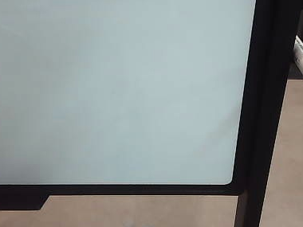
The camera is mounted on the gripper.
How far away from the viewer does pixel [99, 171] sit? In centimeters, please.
43.0cm or so.
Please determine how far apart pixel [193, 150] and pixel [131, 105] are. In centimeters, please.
Estimated: 8.9cm.
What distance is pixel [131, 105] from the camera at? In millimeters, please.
Roughly 381mm.
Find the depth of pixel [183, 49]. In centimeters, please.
About 34.3cm.
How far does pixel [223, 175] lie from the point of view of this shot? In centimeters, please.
Close to 42.3cm.
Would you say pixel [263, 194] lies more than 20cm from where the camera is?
yes
